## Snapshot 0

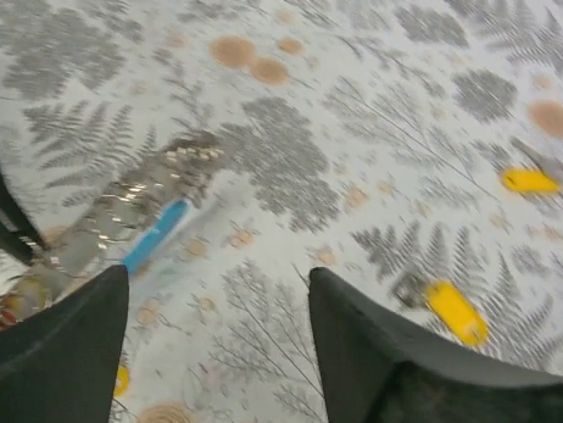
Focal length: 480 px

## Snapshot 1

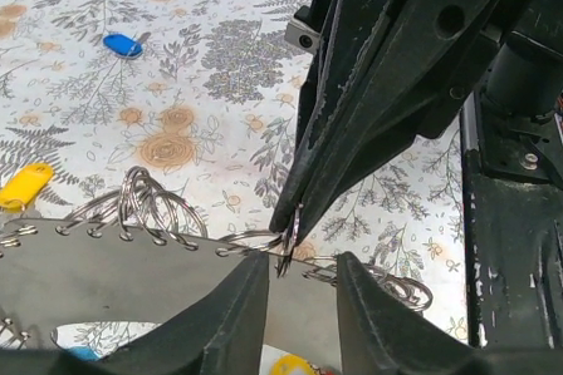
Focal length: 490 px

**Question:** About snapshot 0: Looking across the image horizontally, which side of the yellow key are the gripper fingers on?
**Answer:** Left

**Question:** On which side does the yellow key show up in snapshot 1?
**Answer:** Left

